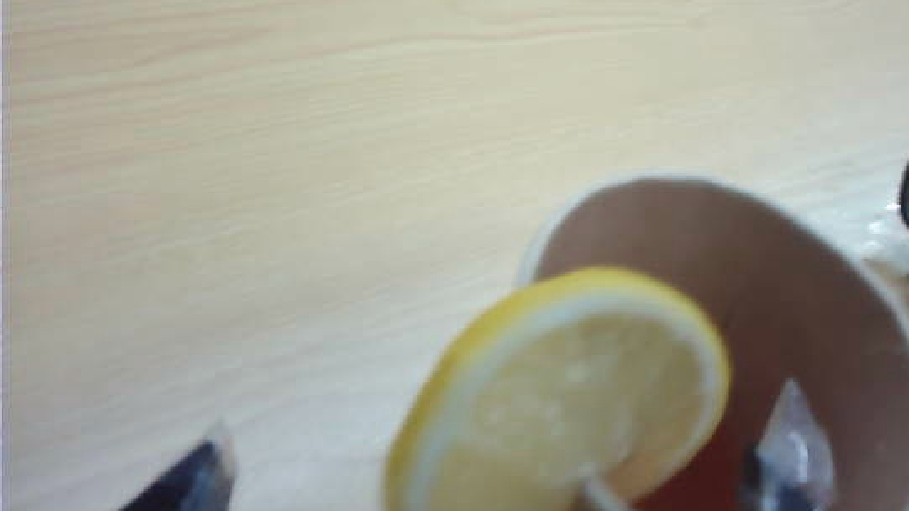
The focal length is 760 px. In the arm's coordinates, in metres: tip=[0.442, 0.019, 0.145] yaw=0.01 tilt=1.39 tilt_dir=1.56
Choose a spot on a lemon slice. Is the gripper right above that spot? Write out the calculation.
Lemon slice: pixel (555, 417)
Going straight down, the gripper lands at: (475, 490)
Offset right in the picture ~ 0.010 m
Offset up in the picture ~ 0.010 m
Picture right, in the arm's axes = (cos(yaw), sin(yaw)) = (cos(0.01), sin(0.01)) = (1.000, 0.010)
Picture up, in the arm's axes = (-sin(yaw), cos(yaw)) = (-0.010, 1.000)
Move = offset right * picture right + offset up * picture up = 0.010 * (1.000, 0.010) + 0.010 * (-0.010, 1.000) = (0.010, 0.010) m
Goal = tip + move = (0.442, 0.019) + (0.010, 0.010) = (0.452, 0.029) m
Length of the move = sqrt(0.010**2 + 0.010**2) = 0.014 m
Lined up (within 0.02 m)? 0.014 < 0.02, so yes
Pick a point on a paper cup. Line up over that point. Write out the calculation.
Paper cup: pixel (842, 337)
Going straight down, the gripper lands at: (475, 490)
Offset right in the picture ~ 0.067 m
Offset up in the picture ~ 0.045 m
Picture right, in the arm's axes = (cos(yaw), sin(yaw)) = (cos(0.01), sin(0.01)) = (1.000, 0.010)
Picture up, in the arm's axes = (-sin(yaw), cos(yaw)) = (-0.010, 1.000)
Move = offset right * picture right + offset up * picture up = 0.067 * (1.000, 0.010) + 0.045 * (-0.010, 1.000) = (0.067, 0.046) m
Goal = tip + move = (0.442, 0.019) + (0.067, 0.046) = (0.509, 0.065) m
Length of the move = sqrt(0.067**2 + 0.046**2) = 0.081 m
Lined up before the move (within 0.02 m)? 0.081 >= 0.02, so no
